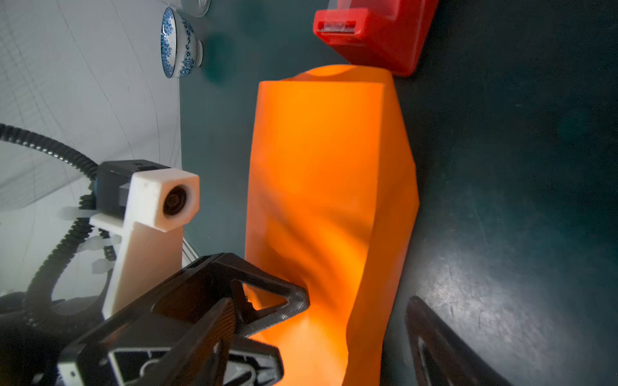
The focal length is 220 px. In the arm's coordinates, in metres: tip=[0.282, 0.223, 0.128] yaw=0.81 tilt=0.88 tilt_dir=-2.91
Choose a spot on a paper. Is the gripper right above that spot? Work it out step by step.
Paper: at (318, 167)
Where the gripper would land: (373, 273)
Gap right in the picture ≈ -0.030 m
Gap up in the picture ≈ 0.059 m
Picture right, in the arm's axes = (cos(yaw), sin(yaw)) = (cos(0.81), sin(0.81)) = (0.689, 0.724)
Picture up, in the arm's axes = (-sin(yaw), cos(yaw)) = (-0.724, 0.689)
Move = gap right * picture right + gap up * picture up = -0.030 * (0.689, 0.724) + 0.059 * (-0.724, 0.689) = (-0.063, 0.019) m
Target = tip + move = (0.282, 0.223) + (-0.063, 0.019) = (0.219, 0.242) m
Distance to move = sqrt((-0.063)^2 + 0.019^2) = 0.066 m
Lined up (within 0.02 m)? 0.066 >= 0.02, so no
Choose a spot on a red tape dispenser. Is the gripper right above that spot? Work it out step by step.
Red tape dispenser: at (374, 33)
Where the gripper would land: (373, 273)
Gap right in the picture ≈ -0.002 m
Gap up in the picture ≈ 0.134 m
Picture right, in the arm's axes = (cos(yaw), sin(yaw)) = (cos(0.81), sin(0.81)) = (0.689, 0.724)
Picture up, in the arm's axes = (-sin(yaw), cos(yaw)) = (-0.724, 0.689)
Move = gap right * picture right + gap up * picture up = -0.002 * (0.689, 0.724) + 0.134 * (-0.724, 0.689) = (-0.098, 0.091) m
Target = tip + move = (0.282, 0.223) + (-0.098, 0.091) = (0.184, 0.314) m
Distance to move = sqrt((-0.098)^2 + 0.091^2) = 0.134 m
Lined up (within 0.02 m)? 0.134 >= 0.02, so no
